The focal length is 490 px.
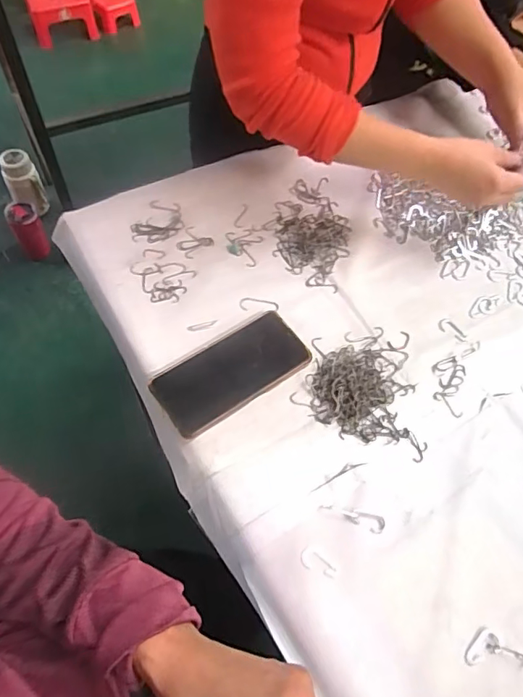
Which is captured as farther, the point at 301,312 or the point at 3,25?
the point at 3,25

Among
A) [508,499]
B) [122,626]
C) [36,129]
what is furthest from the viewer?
[36,129]

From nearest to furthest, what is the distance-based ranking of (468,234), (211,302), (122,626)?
(122,626), (211,302), (468,234)

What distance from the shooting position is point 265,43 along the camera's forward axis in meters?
0.50

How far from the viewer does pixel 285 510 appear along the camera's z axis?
47.2cm

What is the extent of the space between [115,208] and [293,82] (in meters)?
0.27

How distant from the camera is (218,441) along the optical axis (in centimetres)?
50.2

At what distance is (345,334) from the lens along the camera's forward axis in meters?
0.58

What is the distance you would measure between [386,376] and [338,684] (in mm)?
301

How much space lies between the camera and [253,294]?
0.60m

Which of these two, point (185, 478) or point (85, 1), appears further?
point (85, 1)

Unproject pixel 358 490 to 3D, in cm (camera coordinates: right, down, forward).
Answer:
(9.6, 14.1, 48.7)

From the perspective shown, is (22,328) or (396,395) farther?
(22,328)

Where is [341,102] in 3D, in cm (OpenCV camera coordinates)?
(8.5, -26.1, 53.6)

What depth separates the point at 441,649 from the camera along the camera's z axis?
0.42m

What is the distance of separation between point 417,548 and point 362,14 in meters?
0.57

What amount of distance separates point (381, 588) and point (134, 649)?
0.820 ft

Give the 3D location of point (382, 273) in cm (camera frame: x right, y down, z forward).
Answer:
(15.3, -9.5, 63.1)

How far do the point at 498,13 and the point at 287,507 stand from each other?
0.75 m

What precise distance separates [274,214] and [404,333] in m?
0.23

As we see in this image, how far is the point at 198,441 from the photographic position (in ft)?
1.64

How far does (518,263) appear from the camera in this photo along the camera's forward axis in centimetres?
65.6

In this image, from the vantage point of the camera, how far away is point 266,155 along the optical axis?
2.324 feet
